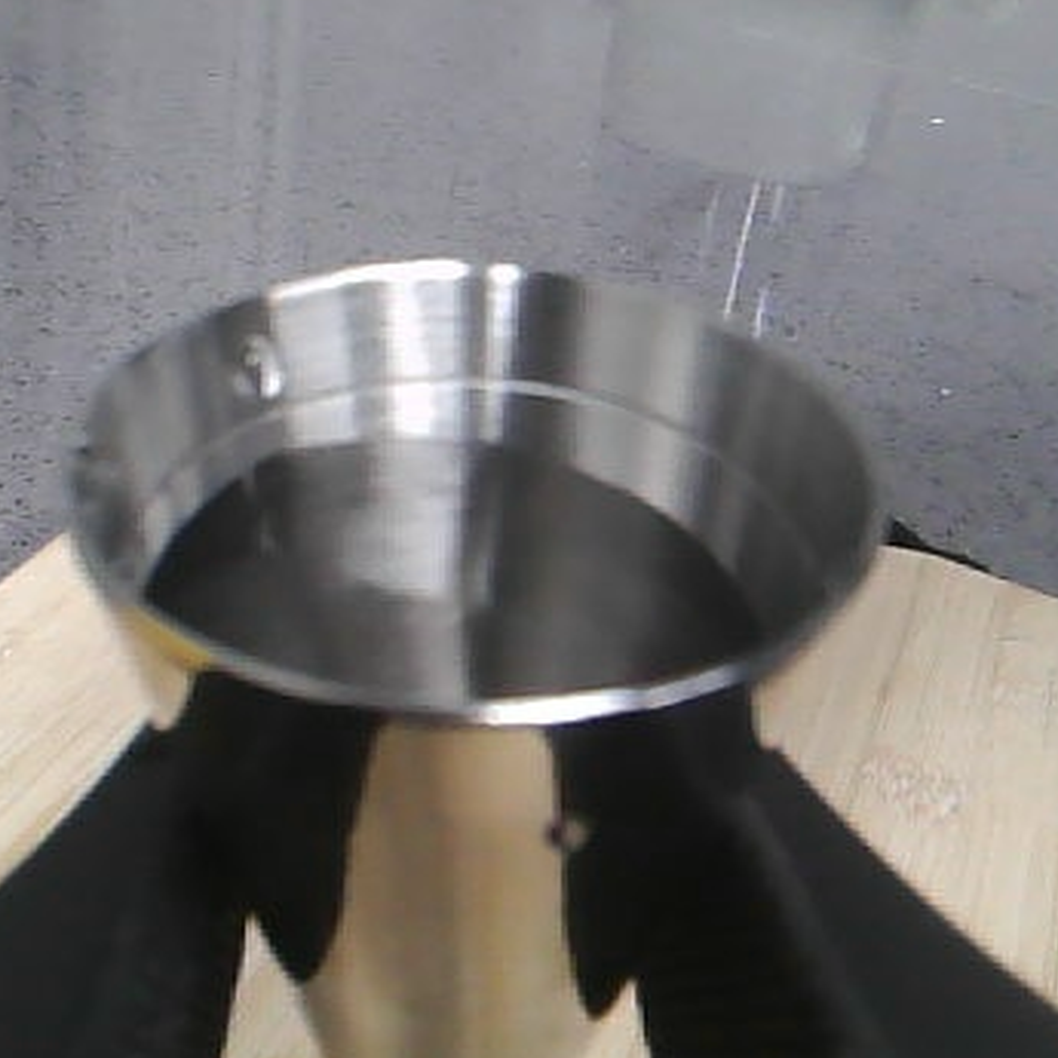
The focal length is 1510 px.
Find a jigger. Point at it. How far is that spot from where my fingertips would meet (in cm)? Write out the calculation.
Where the fingertips would meet: at (450, 779), depth ≈ 11.6 cm
Jigger: at (458, 547), depth ≈ 11.0 cm
Forward = object depth − fingertip depth = 11.0 − 11.6 = -0.6 cm
Right of the fingertips ≈ 0.1 cm
Down from the fingertips ≈ -1.9 cm
Total distance = √(forward² + right² + down²) = √((-0.6)² + 0.1² + (-1.9)²) = 2.0 cm
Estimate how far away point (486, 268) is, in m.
0.106
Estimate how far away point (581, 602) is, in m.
0.107
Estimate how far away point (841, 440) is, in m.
0.090
